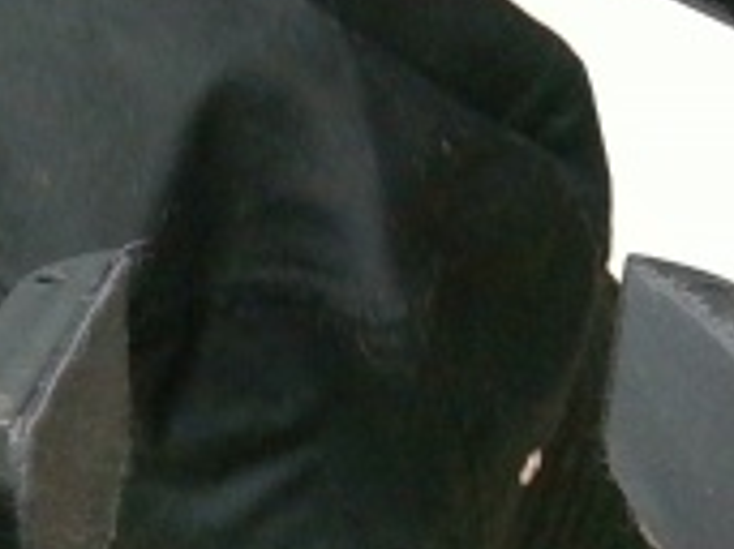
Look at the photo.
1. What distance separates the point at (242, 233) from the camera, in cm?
17.0
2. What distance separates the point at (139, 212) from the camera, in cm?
15.9
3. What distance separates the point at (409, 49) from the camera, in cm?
18.2
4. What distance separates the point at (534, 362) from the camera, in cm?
19.8
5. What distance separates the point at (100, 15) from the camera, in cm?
16.7
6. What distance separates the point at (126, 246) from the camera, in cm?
15.0
